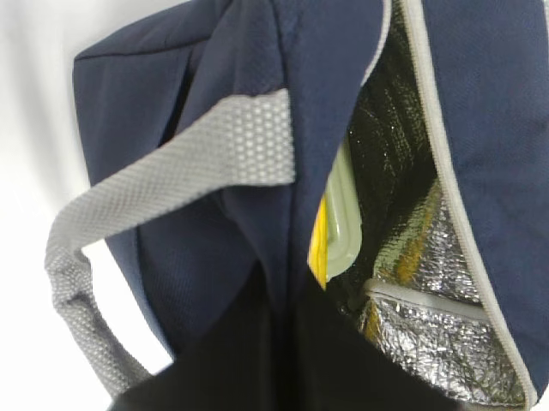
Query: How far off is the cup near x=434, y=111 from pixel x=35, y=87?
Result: No cup in this image
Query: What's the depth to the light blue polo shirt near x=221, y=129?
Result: Light blue polo shirt not visible
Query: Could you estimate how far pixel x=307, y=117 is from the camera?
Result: 8.5 cm
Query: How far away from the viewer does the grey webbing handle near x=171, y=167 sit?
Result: 9.4 cm
